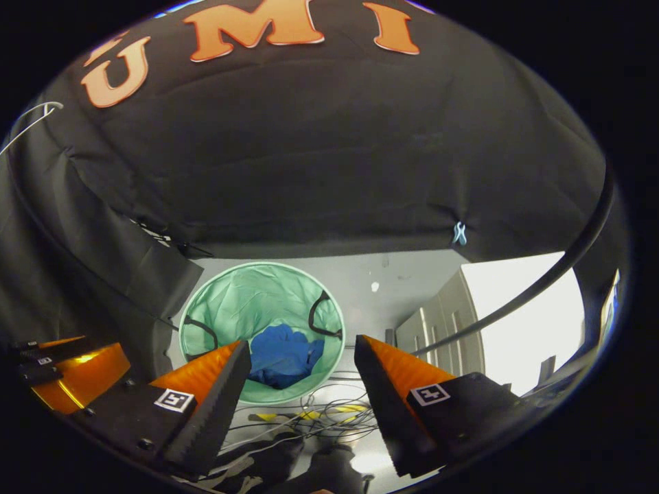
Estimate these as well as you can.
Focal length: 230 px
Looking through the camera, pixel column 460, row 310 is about 16.1 in away.
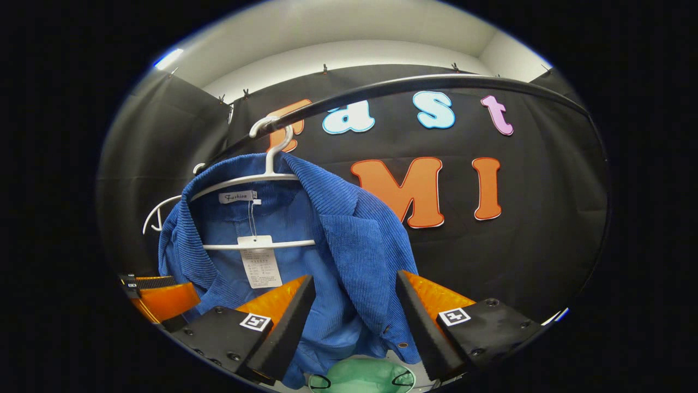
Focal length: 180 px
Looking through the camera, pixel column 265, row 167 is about 7.9 in away.
